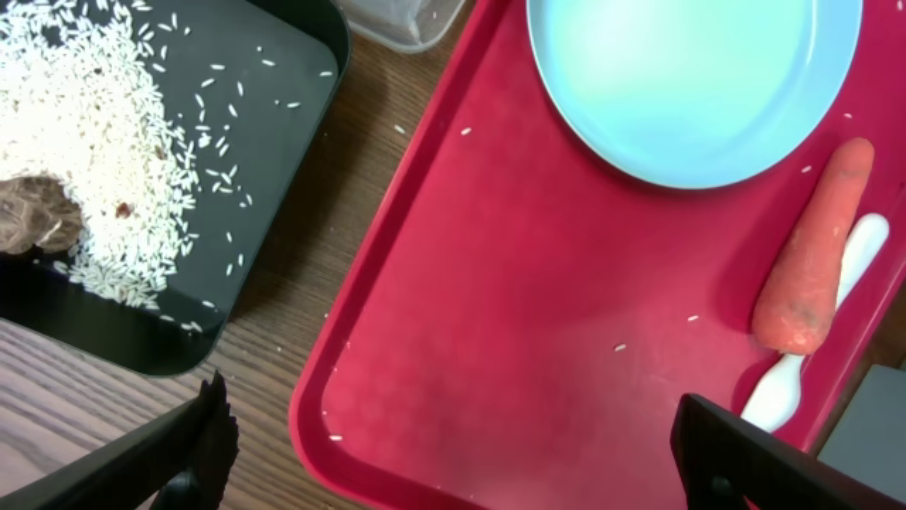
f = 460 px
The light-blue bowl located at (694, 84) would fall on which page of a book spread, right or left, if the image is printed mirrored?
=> left
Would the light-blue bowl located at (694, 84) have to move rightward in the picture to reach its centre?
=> no
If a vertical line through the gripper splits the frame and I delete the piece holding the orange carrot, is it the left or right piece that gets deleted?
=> right
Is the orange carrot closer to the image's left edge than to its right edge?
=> no
